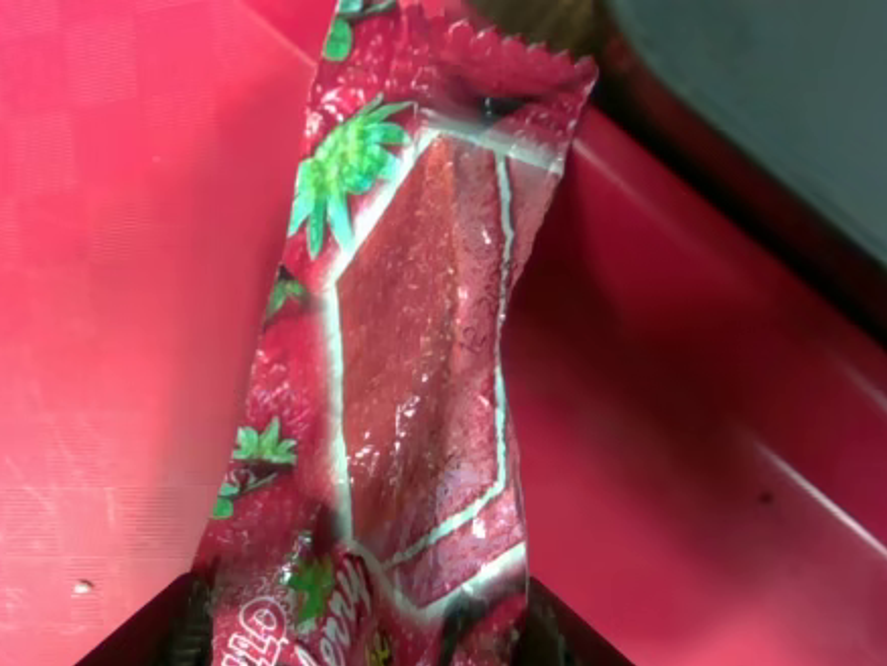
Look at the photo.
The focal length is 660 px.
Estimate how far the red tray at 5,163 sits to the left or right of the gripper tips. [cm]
left by 6.1 cm
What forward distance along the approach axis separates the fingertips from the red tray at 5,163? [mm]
approx. 45 mm
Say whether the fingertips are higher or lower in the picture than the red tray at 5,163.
lower
